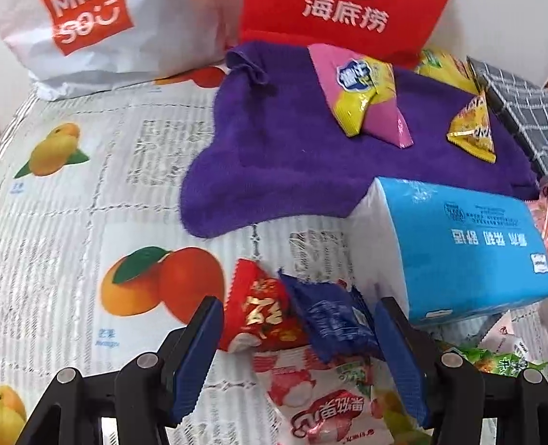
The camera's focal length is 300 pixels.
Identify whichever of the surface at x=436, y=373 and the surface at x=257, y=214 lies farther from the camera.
the surface at x=257, y=214
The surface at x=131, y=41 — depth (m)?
0.226m
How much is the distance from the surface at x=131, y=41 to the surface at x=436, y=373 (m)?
0.329m
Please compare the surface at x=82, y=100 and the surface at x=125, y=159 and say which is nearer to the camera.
the surface at x=125, y=159
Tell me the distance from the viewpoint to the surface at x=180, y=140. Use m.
0.240m
